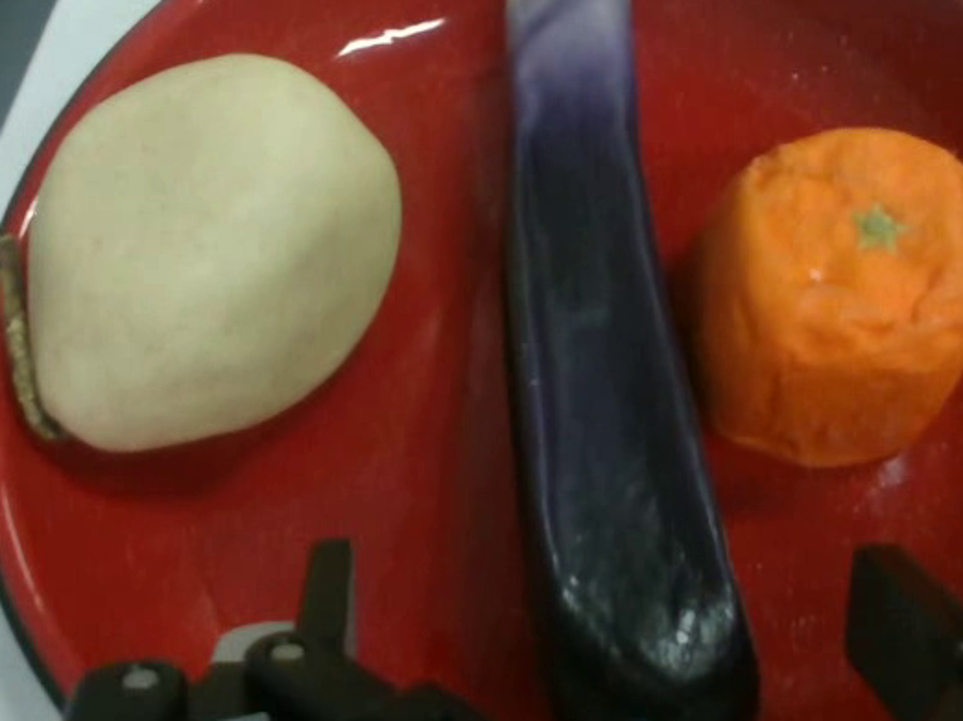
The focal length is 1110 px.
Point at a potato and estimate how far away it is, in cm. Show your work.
Pixel: (198, 253)
Opposite edges: (168, 68), (232, 431)
Size in pixels = sqrt((232 - 168)^2 + (431 - 68)^2) = 369 px
Physical size: about 7.6 cm
Distance = focal length * physical size / size in pixels = 1110 * 7.6 / 369 = 22.9 cm
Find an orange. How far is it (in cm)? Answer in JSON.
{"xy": [838, 295], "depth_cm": 19.7}
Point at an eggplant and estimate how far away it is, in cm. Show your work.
Pixel: (611, 430)
Opposite edges: (508, 359), (673, 328)
Size in pixels = sqrt((673 - 508)^2 + (359 - 328)^2) = 168 px
Physical size: about 3.3 cm
Distance = focal length * physical size / size in pixels = 1110 * 3.3 / 168 = 21.8 cm
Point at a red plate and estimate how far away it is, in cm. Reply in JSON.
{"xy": [447, 430], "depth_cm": 25.7}
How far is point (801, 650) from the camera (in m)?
0.225
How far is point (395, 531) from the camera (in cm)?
24.9
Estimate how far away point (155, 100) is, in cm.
22.5
